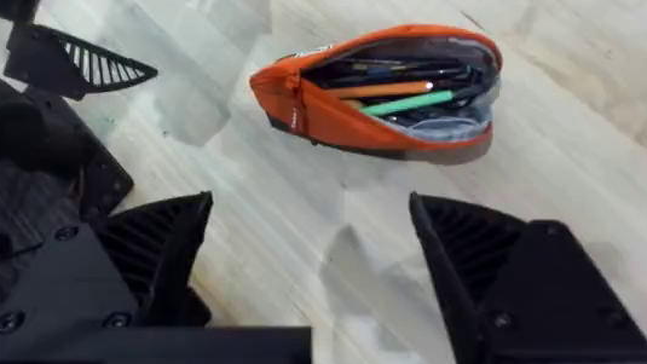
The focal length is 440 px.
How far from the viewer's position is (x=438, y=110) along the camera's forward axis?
411mm

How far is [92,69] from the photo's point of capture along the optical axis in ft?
1.106

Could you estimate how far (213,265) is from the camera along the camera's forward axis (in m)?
0.486

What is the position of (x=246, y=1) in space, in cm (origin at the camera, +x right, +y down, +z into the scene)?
(-9.0, -20.9, 50.0)

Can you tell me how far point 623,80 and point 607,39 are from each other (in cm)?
4.2

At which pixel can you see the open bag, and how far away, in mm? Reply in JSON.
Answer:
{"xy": [336, 104], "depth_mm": 376}

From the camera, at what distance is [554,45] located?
0.428m

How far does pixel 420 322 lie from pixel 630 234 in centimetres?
20.2

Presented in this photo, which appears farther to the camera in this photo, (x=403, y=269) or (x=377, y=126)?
(x=403, y=269)

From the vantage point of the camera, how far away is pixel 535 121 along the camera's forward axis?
0.427 m

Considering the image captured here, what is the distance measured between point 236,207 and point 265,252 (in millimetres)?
59

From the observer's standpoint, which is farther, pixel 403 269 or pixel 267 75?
pixel 403 269

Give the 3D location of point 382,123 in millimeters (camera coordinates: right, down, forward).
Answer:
(49, -49, 372)

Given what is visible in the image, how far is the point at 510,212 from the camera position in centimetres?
42.6

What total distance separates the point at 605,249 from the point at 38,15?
705 mm

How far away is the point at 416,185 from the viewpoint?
1.460 feet

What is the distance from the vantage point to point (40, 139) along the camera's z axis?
1.477ft

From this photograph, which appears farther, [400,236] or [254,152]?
[254,152]
